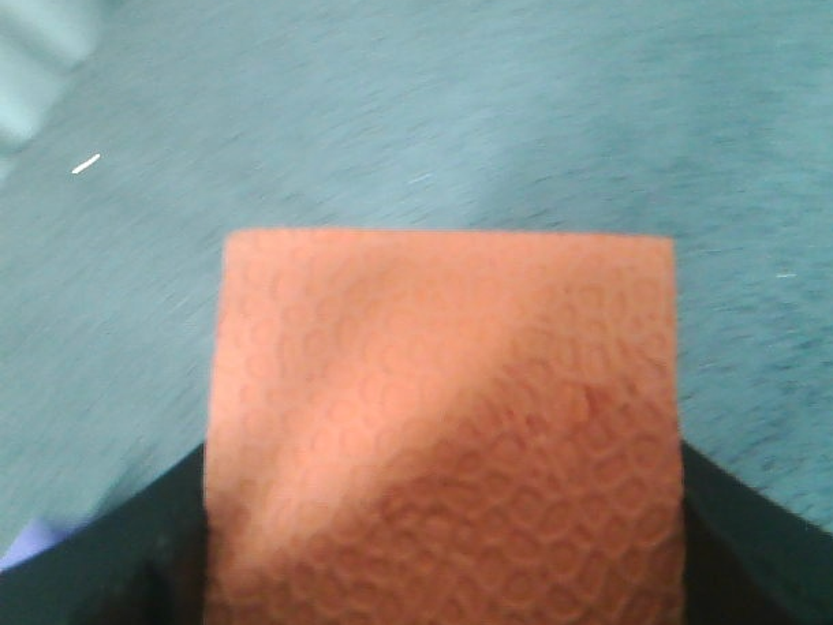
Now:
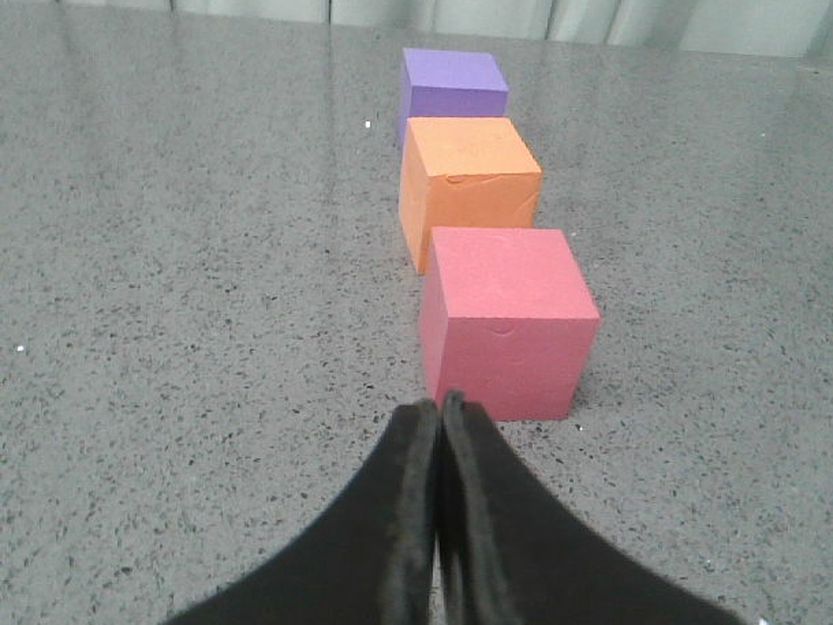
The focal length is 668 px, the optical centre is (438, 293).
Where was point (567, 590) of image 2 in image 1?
on the gripper
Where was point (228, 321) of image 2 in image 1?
out of view
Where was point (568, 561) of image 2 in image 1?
on the gripper
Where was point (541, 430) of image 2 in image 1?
out of view
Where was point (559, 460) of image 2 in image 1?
out of view
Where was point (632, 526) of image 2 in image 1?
out of view
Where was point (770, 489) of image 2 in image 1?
out of view
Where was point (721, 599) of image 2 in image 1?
out of view
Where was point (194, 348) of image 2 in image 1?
out of view
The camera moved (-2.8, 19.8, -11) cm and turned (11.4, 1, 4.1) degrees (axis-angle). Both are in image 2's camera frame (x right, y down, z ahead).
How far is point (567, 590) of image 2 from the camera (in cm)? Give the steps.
In image 1: it moves with the camera, so can't triangulate
Estimated depth ~ 6.4 cm
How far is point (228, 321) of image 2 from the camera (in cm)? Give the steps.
In image 1: out of view, so can't triangulate
Estimated depth ~ 31.6 cm
